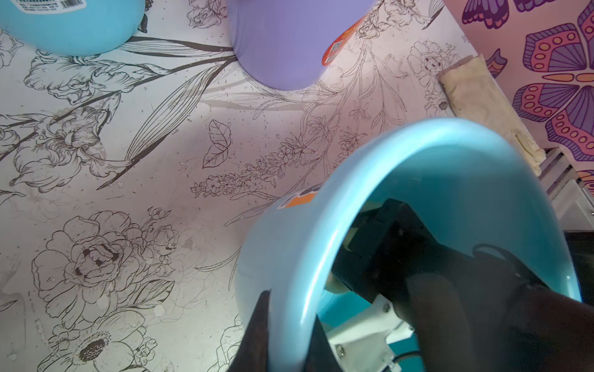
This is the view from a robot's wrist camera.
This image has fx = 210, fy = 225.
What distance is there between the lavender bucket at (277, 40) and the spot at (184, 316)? 30.7 cm.
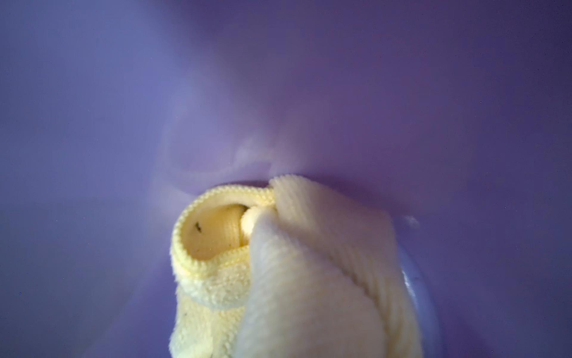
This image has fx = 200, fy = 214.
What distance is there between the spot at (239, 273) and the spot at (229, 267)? 0.4 cm.
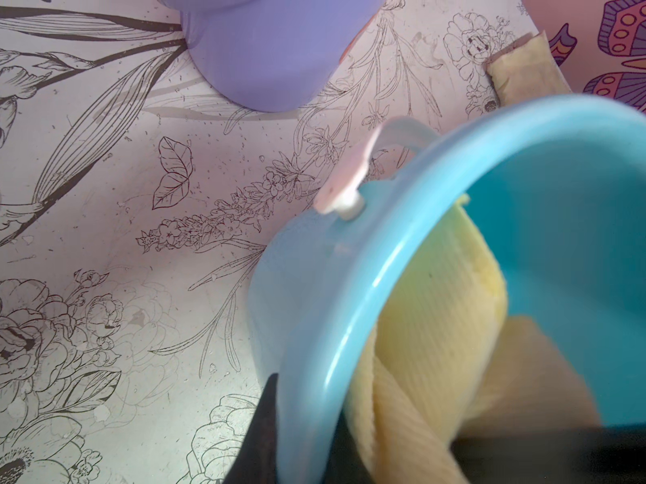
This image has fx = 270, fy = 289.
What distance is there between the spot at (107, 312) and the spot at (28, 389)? 7.2 cm.
